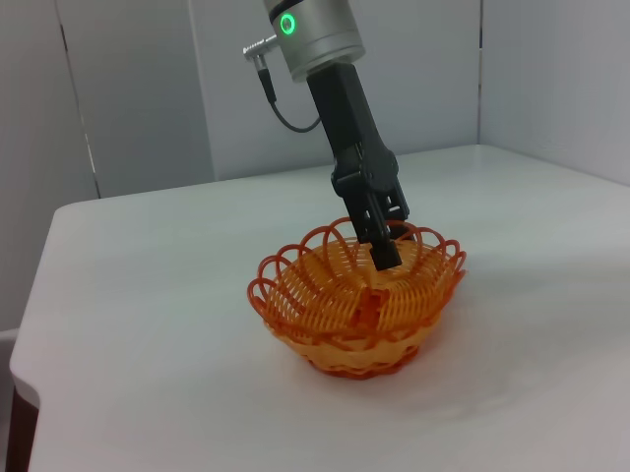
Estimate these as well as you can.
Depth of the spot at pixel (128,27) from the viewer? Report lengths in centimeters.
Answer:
Approximately 98.1 cm.
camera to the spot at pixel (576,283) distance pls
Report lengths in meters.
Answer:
0.426 m or so.
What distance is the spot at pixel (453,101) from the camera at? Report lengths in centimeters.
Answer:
That's 85.8 cm.
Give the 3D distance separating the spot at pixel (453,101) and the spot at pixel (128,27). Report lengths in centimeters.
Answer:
My estimate is 53.9 cm.
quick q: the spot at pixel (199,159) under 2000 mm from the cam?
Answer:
yes
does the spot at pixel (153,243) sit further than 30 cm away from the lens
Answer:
yes
